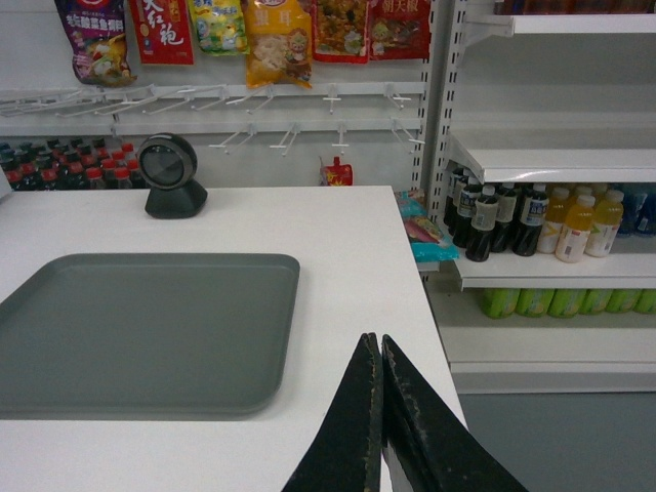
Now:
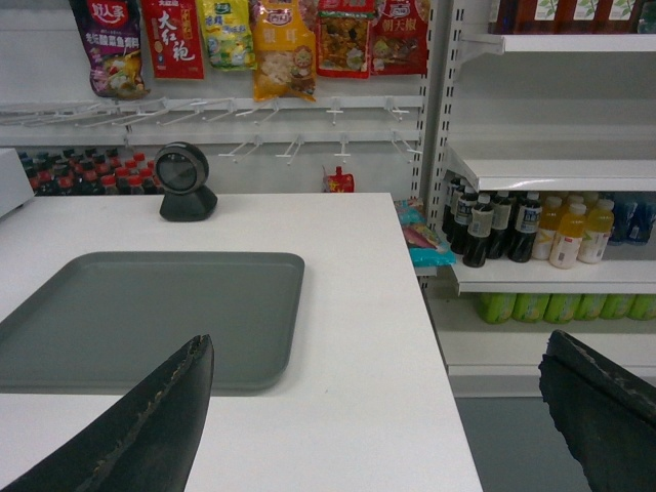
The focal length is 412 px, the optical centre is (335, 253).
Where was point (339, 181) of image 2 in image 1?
[337, 172]
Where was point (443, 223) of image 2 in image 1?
[445, 215]
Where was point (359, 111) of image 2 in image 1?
[357, 98]
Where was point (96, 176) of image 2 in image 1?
[82, 169]
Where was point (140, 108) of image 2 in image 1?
[127, 95]
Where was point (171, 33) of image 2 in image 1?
[158, 15]
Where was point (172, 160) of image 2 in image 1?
[157, 153]
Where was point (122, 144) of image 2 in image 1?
[109, 133]
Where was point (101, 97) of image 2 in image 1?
[86, 85]
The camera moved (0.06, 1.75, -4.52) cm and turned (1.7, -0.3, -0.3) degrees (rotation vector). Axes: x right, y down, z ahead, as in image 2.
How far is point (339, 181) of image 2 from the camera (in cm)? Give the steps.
Same point in image 1: (337, 172)
Lens distortion: small
With the camera's turn undone = (337, 172) rotated by (-1.7, 0.3, 0.3) degrees = (340, 185)
Shift in y = 185 - 181 = 4 px, too small to triangulate
Depth ≈ 125.4 cm
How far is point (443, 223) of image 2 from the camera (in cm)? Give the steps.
Same point in image 1: (445, 215)
Lens distortion: small
With the camera's turn undone = (445, 215) rotated by (-1.7, 0.3, 0.3) degrees = (447, 228)
Shift in y = 228 - 223 = 5 px, too small to triangulate
Depth ≈ 134.1 cm
